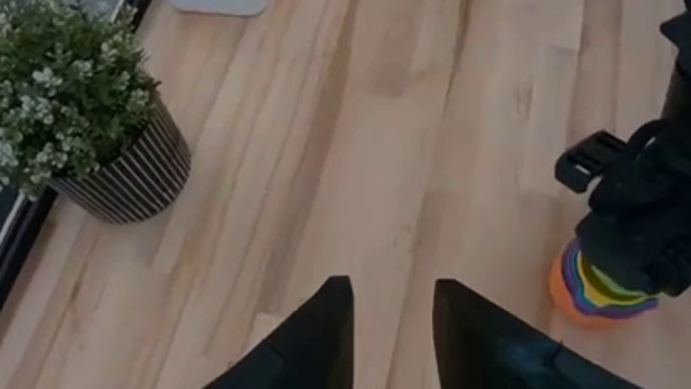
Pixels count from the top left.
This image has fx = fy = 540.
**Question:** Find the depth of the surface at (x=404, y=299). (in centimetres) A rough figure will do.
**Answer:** 51 centimetres.

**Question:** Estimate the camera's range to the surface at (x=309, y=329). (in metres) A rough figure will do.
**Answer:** 0.08 metres.

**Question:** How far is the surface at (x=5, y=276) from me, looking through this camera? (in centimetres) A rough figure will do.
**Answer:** 54 centimetres.

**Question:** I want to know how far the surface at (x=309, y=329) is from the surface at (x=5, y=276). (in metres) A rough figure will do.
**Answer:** 0.57 metres.

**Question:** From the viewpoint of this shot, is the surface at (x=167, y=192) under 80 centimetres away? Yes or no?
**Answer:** Yes.

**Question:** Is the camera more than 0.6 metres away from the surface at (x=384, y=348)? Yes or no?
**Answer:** No.

